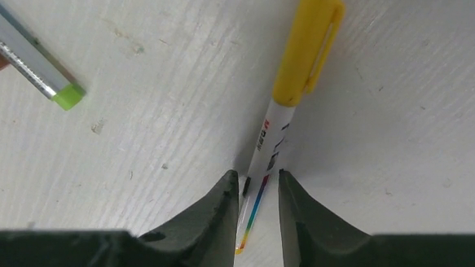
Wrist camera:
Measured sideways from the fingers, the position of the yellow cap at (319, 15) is 19 millimetres right.
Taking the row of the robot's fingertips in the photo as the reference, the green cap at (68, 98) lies above it.
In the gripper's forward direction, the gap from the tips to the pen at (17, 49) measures 20 millimetres.
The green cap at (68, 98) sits 88 millimetres from the gripper's fingertips.
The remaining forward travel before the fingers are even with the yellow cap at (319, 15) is 11 millimetres.
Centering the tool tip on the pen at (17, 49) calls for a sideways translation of 91 millimetres left.
